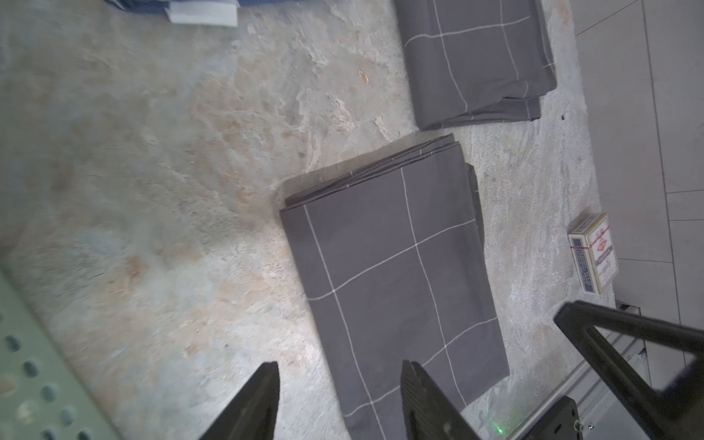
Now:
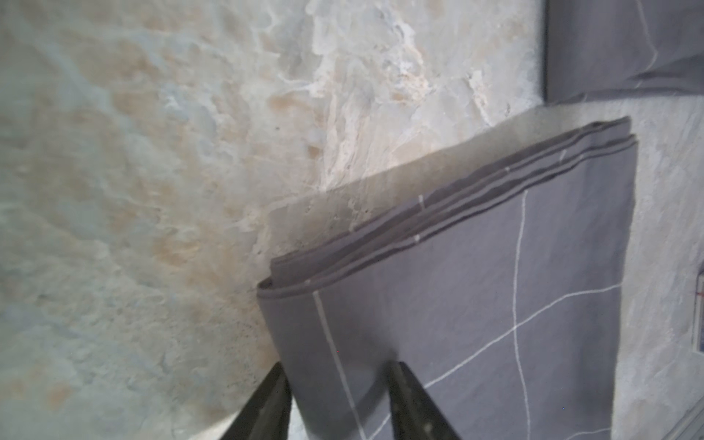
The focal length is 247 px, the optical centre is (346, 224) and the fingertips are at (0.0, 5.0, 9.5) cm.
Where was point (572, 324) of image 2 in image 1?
[453, 246]
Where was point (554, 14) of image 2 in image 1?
[416, 89]
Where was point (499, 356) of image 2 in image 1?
[409, 260]
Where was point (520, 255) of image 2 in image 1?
[408, 200]
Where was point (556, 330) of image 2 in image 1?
[444, 249]
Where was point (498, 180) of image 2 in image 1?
[387, 163]
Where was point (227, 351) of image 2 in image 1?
[265, 247]
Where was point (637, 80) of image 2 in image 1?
[470, 115]
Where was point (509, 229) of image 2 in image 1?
[397, 186]
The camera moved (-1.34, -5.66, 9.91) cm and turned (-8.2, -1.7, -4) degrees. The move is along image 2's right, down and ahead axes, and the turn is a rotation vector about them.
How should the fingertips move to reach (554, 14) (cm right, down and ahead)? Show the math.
In image 1: (416, 89)
Lens distortion: small
Without the rotation = (416, 89) rotated by (8.2, 1.7, 4) degrees = (443, 43)
Parallax in x = 443 - 554 = -111 px
Pixels from centre = 443 - 346 = 97 px
Depth = (focal length × move right - pixels from centre × move ahead) / parallax = (247 × (-1.34) - 97 × 9.91) / (-111) = (-330.98 - 961.27) / (-111) = -1292.25 / (-111) = 11.6 cm
Right of the camera ≈ 9.8 cm
Down from the camera ≈ -9.3 cm
From the fingertips = (right, down, depth) - fingertips = (9.8, -9.3, 11.6) - (0.0, 5.0, 9.5) = (9.8, -14.3, 2.1) cm
Between the fingers? no
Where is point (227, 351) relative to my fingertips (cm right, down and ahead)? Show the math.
In image 1: (265, 247)
Lens distortion: small
Without the rotation = (265, 247) rotated by (8.2, 1.7, 4) degrees = (273, 206)
Parallax in y = 206 - 351 = -145 px
Pixels from centre = 206 - 224 = -18 px
Depth = (focal length × move down - pixels from centre × move ahead) / parallax = (247 × (-5.66) - (-18) × 9.91) / (-145) = (-1398.02 - (-178.38)) / (-145) = -1219.64 / (-145) = 8.4 cm
Right of the camera ≈ -4.0 cm
Down from the camera ≈ 4.1 cm
From the fingertips = (right, down, depth) - fingertips = (-4.0, 4.1, 8.4) - (0.0, 5.0, 9.5) = (-4.0, -0.9, -1.1) cm
Between the fingers? maybe
